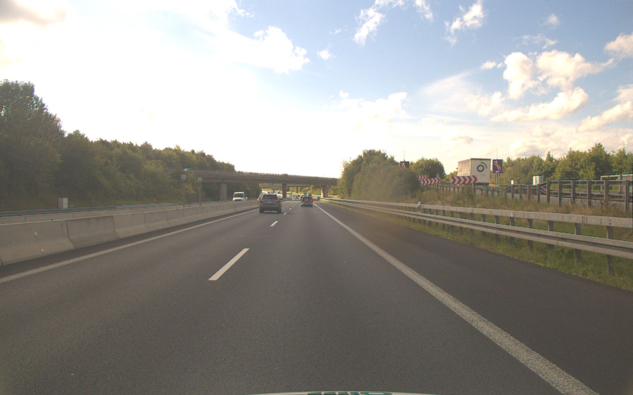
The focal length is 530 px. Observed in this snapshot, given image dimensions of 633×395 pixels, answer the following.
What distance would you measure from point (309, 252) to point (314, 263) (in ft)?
7.55

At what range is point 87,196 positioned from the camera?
6697 cm

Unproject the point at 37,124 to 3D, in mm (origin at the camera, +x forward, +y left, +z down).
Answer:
(50412, 26931, -6290)

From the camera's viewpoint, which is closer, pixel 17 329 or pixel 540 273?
pixel 17 329

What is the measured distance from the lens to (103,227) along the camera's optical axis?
668 inches

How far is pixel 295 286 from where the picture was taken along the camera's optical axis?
9240mm

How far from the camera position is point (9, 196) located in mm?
49533

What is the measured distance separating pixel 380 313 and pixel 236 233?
1524 centimetres

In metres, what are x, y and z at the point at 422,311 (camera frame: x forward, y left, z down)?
(7.20, -1.36, 1.52)

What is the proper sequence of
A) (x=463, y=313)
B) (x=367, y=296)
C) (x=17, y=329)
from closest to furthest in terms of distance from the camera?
(x=17, y=329) < (x=463, y=313) < (x=367, y=296)

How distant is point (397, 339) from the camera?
5818mm

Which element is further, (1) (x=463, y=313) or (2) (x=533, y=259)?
(2) (x=533, y=259)

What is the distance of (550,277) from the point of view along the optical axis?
10259mm

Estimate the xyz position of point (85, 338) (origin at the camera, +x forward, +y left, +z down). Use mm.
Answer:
(5531, 2452, 1429)

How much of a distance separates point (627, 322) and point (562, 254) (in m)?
7.11

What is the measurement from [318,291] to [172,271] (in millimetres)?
3594

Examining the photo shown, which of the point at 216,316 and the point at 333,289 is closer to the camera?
the point at 216,316

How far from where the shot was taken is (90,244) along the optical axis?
15.6 m

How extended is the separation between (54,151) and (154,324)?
51526 millimetres

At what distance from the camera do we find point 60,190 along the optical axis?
197ft

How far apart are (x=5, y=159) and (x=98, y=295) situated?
51.2m

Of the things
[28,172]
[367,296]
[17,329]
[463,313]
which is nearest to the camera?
[17,329]

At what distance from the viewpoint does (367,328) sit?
20.5ft
